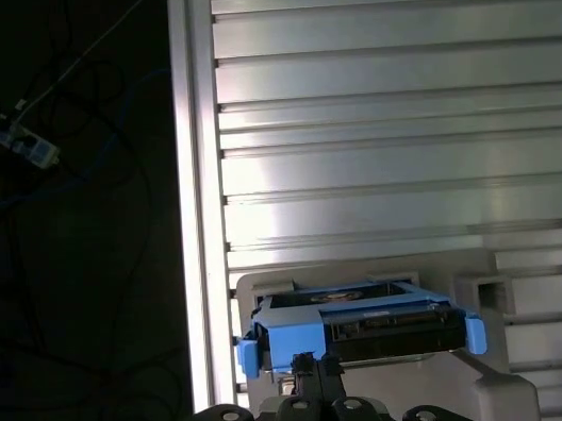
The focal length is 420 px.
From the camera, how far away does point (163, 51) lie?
1.21 meters

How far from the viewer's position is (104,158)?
1182mm

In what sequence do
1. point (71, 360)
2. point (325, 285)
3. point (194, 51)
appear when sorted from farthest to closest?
1. point (71, 360)
2. point (194, 51)
3. point (325, 285)

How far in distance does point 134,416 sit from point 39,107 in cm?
89.8

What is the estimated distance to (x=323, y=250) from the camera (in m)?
0.35

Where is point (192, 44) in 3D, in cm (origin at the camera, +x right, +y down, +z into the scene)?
(-7.6, -14.3, 36.7)

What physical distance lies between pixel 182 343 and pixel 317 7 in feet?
3.27

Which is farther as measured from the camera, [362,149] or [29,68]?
[29,68]

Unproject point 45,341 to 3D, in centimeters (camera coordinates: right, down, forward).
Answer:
(-64.6, 36.1, 114.3)

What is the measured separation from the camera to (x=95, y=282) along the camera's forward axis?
3.792ft

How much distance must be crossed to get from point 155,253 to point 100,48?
0.60 m

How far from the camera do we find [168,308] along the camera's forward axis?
1152mm

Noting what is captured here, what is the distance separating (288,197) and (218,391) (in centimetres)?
17.3

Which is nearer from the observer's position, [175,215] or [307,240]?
[307,240]

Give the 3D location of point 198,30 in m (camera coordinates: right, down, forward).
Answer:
(-0.071, -0.155, 0.367)

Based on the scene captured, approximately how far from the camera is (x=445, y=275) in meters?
0.34

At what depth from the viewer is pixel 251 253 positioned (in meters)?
0.35

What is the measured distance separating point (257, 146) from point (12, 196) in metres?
1.09

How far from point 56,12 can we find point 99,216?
0.60m

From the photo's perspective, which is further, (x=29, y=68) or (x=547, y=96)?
(x=29, y=68)

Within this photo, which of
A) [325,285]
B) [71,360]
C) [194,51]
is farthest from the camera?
[71,360]

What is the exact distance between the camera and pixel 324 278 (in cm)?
34.6

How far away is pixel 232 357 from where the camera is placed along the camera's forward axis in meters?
0.35
